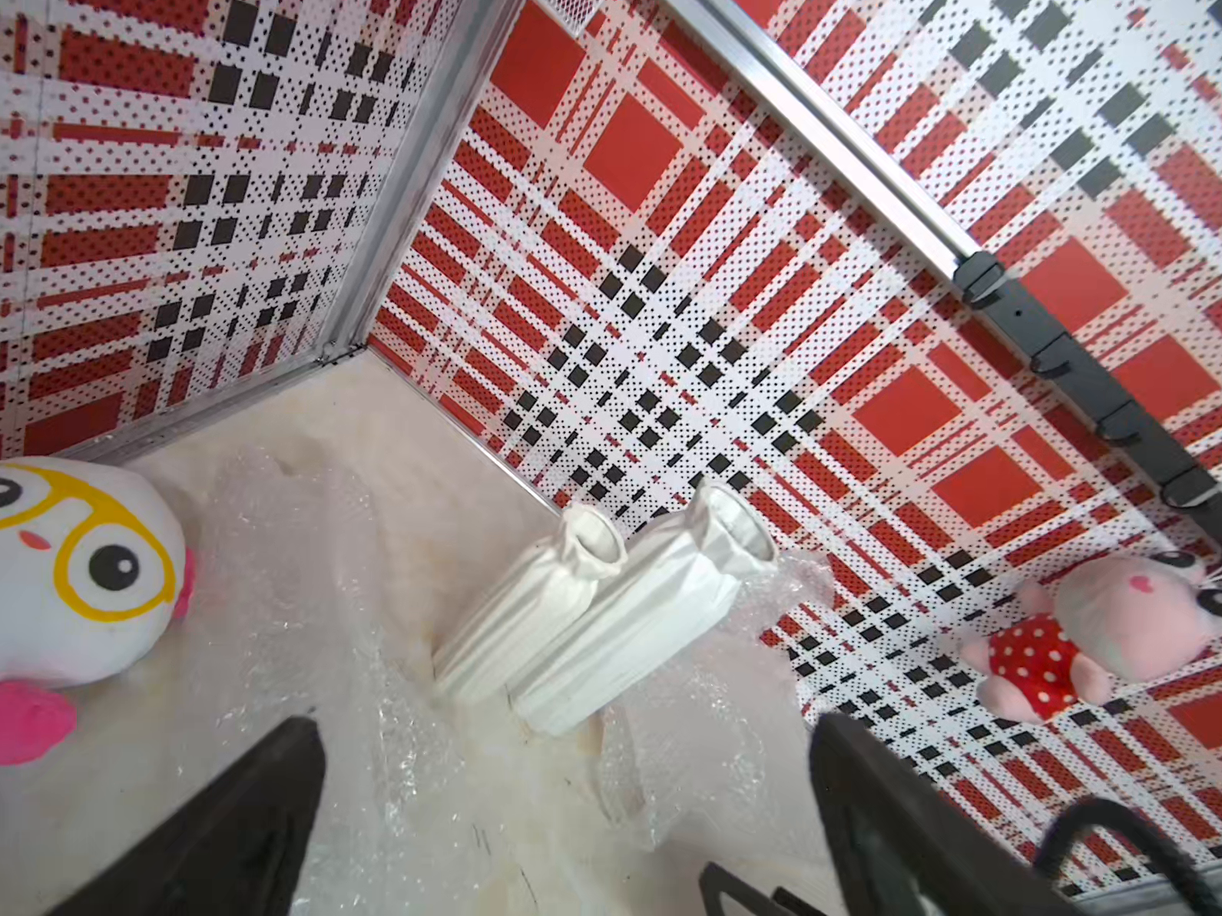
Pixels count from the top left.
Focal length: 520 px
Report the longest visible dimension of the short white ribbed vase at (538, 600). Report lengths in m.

Around 0.184 metres, longest side.

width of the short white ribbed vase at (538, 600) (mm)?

51 millimetres or so.

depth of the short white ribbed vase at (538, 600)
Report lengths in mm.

Its depth is about 334 millimetres.

